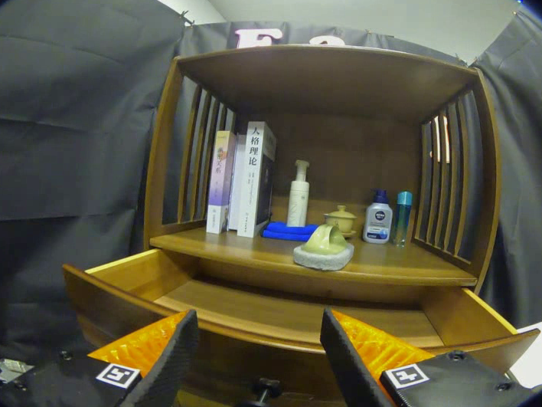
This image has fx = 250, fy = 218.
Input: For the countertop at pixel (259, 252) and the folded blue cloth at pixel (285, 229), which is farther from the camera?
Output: Comparing how far the countertop at pixel (259, 252) and the folded blue cloth at pixel (285, 229) are from the camera, the farther is the folded blue cloth.
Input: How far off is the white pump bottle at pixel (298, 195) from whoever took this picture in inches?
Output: In camera coordinates, the white pump bottle at pixel (298, 195) has a depth of 23in.
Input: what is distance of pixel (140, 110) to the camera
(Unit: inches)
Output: Seen from the camera, pixel (140, 110) lies at a depth of 35in.
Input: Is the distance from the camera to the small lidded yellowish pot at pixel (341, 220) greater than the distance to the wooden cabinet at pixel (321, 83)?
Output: yes
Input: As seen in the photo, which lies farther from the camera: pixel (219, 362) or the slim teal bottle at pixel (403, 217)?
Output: Of pixel (219, 362) and the slim teal bottle at pixel (403, 217), the more remote from the camera is the slim teal bottle at pixel (403, 217).
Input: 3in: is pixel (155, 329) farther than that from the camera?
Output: yes
